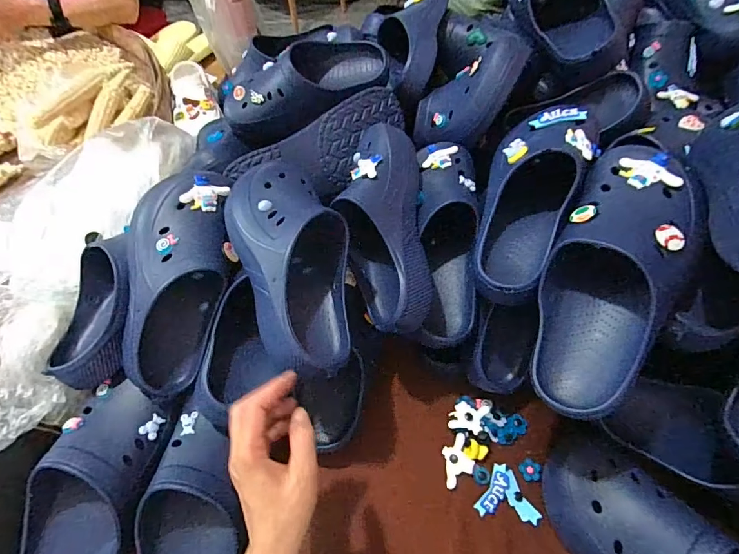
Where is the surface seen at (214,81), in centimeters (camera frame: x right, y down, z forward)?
(-38.0, -48.0, 103.5)

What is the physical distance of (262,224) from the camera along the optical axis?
0.450 m

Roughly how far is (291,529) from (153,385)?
0.802ft

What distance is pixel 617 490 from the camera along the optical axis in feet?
1.510

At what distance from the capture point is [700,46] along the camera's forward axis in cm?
67.5

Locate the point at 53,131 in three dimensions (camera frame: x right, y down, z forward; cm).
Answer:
(-56.8, -26.3, 76.0)

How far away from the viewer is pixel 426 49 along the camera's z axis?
0.644 metres

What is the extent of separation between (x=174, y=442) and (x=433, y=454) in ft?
1.004

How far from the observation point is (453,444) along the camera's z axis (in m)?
0.540

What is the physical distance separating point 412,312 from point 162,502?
35.2cm

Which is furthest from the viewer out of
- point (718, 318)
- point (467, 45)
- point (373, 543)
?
point (467, 45)

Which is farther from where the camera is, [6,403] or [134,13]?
[134,13]

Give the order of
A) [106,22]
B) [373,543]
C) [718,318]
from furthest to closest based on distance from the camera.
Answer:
[106,22]
[373,543]
[718,318]

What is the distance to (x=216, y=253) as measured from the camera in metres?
0.482

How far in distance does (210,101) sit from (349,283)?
1.860 ft

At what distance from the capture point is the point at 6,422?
456mm

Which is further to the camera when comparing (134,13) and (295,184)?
(134,13)

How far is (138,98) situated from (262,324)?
652mm

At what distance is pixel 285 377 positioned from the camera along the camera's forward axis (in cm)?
37.1

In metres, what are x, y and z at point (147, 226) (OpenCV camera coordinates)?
(-0.252, -0.057, 0.479)

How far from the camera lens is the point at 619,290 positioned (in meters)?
0.422

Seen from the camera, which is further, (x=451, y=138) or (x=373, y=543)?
(x=451, y=138)

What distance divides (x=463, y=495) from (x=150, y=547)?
35.5cm
